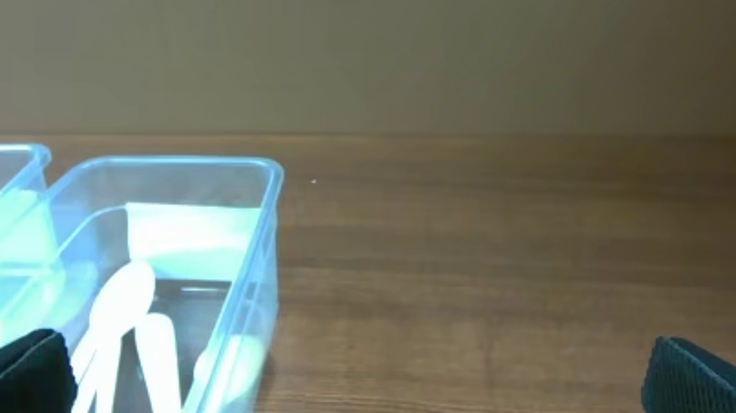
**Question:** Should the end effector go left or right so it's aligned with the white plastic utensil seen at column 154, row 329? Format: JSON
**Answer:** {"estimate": "left"}

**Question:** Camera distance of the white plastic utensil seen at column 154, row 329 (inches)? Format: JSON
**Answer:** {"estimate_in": 13.6}

